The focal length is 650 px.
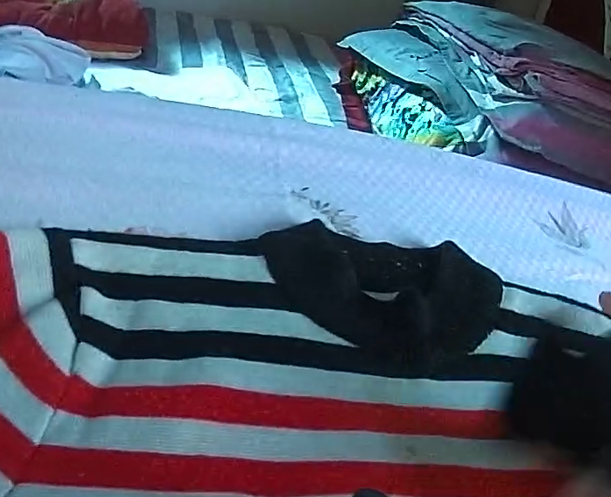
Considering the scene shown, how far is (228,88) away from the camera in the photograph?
1364 mm

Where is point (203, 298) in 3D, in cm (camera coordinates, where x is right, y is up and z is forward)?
(-5.4, -2.6, 34.2)

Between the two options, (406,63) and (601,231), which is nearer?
(601,231)

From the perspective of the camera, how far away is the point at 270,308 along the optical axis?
0.353 metres

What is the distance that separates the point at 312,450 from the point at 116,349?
104mm

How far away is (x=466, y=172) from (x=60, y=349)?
411 millimetres

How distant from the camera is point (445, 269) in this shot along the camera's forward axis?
42.2cm

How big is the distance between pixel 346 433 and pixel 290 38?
1640 millimetres

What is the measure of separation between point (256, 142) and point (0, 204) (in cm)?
21.4

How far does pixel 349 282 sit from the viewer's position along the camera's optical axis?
1.250 feet

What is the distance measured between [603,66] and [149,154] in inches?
45.52

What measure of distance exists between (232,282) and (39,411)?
13.8 centimetres

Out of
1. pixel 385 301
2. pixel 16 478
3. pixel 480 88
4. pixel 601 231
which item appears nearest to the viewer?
pixel 16 478

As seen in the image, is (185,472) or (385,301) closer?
(185,472)

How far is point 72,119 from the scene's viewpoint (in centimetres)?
46.9

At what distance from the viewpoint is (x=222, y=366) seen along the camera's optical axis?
306 millimetres

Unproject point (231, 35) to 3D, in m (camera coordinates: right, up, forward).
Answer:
(-0.175, 0.570, 1.672)

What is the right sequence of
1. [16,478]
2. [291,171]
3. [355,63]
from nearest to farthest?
[16,478] → [291,171] → [355,63]

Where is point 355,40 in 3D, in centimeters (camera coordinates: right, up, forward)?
(13.6, 49.2, 150.2)

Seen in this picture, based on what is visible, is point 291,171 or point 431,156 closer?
point 291,171

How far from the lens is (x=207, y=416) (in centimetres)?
27.8

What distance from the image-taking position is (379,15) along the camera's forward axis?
1942 mm

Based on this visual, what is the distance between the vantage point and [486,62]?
1159 millimetres
